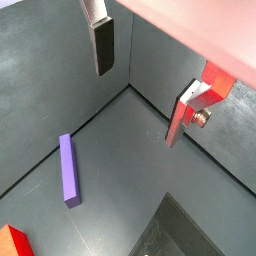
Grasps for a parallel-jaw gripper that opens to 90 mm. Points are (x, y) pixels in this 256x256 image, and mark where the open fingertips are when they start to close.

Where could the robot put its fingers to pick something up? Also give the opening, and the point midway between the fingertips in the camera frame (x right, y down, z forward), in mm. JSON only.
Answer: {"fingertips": [[59, 176], [82, 167]], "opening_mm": 43, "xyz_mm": [-102, 61, 296]}

